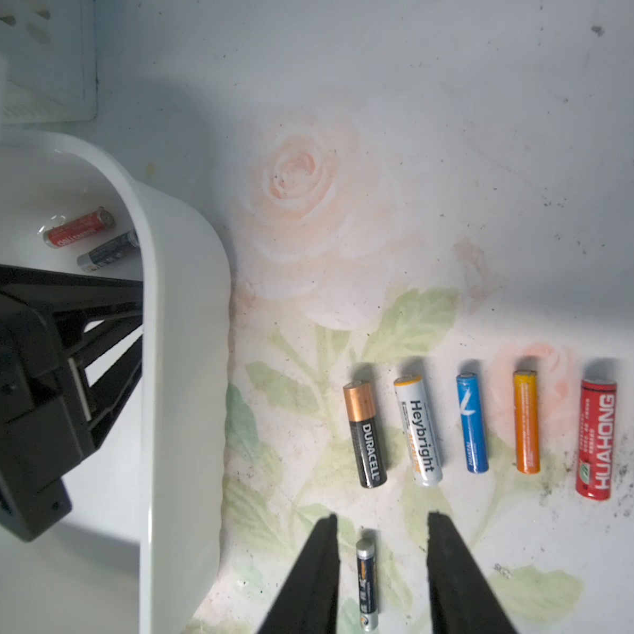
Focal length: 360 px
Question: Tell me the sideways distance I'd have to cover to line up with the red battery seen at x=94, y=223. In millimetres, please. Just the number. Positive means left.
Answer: +157

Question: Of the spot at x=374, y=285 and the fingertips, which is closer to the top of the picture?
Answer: the spot at x=374, y=285

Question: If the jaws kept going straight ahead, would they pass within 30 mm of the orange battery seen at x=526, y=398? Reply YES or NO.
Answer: NO

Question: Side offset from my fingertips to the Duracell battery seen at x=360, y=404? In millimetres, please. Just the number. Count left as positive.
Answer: +6

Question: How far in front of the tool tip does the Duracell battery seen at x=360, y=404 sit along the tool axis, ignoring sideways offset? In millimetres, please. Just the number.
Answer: 76

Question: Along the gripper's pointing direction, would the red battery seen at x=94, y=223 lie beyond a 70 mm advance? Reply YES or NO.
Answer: YES

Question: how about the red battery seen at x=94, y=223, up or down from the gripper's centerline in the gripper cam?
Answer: up

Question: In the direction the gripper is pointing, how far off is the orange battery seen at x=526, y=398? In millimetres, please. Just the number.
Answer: 67

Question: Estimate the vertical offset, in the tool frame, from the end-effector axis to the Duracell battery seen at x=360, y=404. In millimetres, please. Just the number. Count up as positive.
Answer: -22

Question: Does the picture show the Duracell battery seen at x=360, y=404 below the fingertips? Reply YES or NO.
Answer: NO

